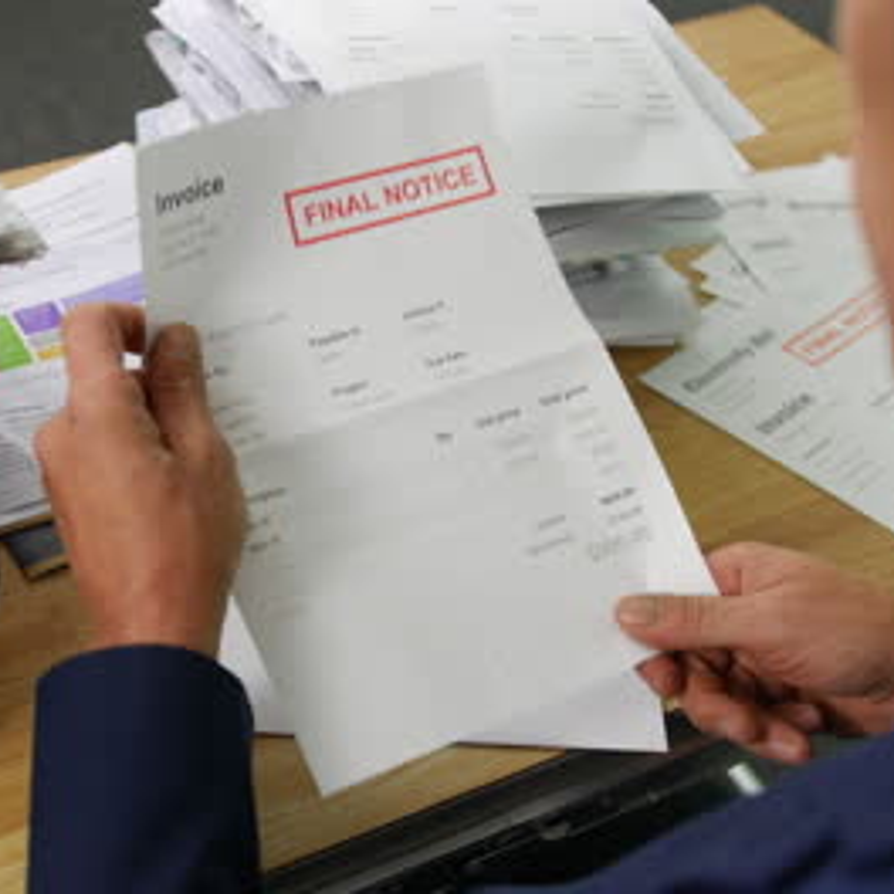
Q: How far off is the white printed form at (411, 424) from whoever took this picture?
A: Depth: 93.9 cm.
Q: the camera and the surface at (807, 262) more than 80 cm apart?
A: yes
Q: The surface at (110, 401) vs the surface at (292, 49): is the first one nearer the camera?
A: yes
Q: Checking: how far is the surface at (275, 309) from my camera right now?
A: I'd say 93.0 cm.
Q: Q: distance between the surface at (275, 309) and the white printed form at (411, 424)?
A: It's about 7.5 cm.
